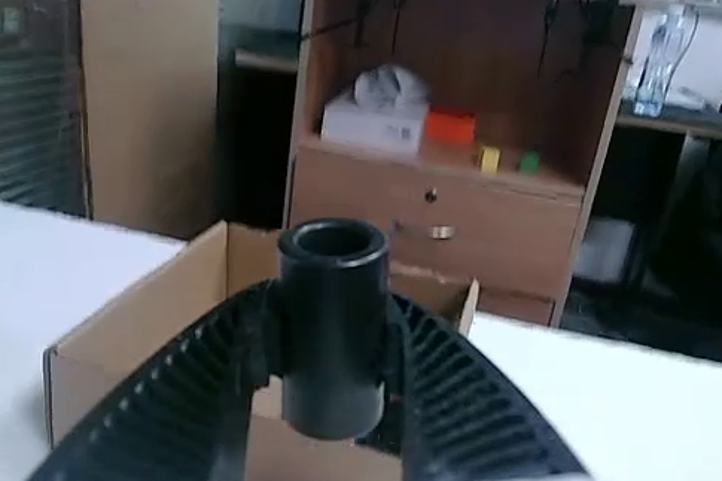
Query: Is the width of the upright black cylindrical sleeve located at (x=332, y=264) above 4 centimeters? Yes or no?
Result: No.
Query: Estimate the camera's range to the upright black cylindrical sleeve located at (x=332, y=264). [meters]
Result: 0.121 meters.
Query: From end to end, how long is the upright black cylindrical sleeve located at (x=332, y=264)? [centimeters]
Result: 4.5 centimeters.
